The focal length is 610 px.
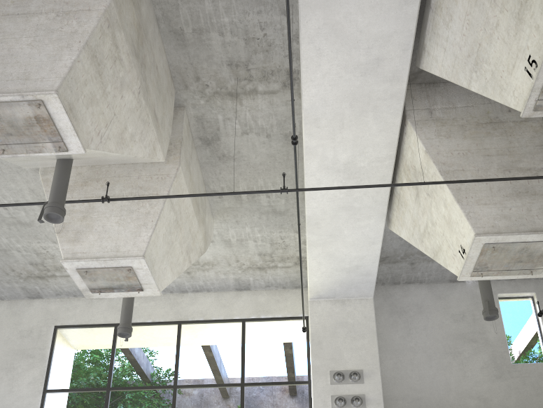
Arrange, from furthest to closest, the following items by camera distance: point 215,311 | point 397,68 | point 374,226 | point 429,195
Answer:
point 215,311, point 374,226, point 429,195, point 397,68

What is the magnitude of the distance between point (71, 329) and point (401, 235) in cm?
2045

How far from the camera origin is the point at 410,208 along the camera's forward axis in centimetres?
992

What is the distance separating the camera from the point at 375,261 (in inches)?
474

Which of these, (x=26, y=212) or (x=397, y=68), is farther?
(x=26, y=212)

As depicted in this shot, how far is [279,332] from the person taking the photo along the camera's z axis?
2923 cm

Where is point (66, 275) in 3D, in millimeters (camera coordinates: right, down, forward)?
(-4630, 1615, 13861)

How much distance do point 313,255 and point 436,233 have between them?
10.6 ft

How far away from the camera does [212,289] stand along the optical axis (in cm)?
1438

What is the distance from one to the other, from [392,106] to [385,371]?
255 inches

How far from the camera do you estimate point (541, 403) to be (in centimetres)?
1229

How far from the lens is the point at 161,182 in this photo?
8.99 meters

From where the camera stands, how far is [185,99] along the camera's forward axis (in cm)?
977

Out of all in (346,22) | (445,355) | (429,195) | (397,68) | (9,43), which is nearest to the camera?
(9,43)

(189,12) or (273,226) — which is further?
(273,226)

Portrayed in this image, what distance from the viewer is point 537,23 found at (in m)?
5.86

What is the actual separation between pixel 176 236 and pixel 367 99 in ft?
11.2

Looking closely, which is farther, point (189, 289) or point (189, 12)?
point (189, 289)

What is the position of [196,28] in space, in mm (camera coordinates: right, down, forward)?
(-997, -2315, 8787)

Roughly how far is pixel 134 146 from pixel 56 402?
19618 millimetres

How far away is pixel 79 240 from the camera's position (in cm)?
848

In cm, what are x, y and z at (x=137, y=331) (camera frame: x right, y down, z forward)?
(-606, 573, 2732)

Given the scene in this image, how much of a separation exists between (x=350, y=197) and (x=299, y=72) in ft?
7.44
